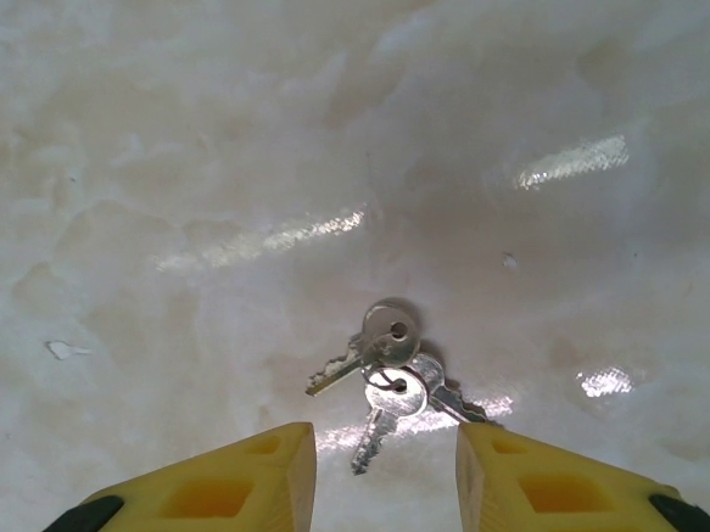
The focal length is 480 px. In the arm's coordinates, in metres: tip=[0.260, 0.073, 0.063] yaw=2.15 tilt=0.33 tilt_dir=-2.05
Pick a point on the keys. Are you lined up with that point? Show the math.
Keys: at (391, 326)
Where the gripper would land: (413, 352)
Offset right in the image ~ -0.007 m
Offset up in the image ~ 0.007 m
Image right, in the arm's axes = (cos(yaw), sin(yaw)) = (cos(2.15), sin(2.15)) = (-0.547, 0.837)
Image up, in the arm's axes = (-sin(yaw), cos(yaw)) = (-0.837, -0.547)
Move = offset right * image right + offset up * image up = -0.007 * (-0.547, 0.837) + 0.007 * (-0.837, -0.547) = (-0.002, -0.010) m
New position = tip + move = (0.260, 0.073) + (-0.002, -0.010) = (0.258, 0.063) m
Length of the move = sqrt((-0.002)**2 + (-0.010)**2) = 0.010 m
Lined up (within 0.02 m)? 0.010 < 0.02, so yes
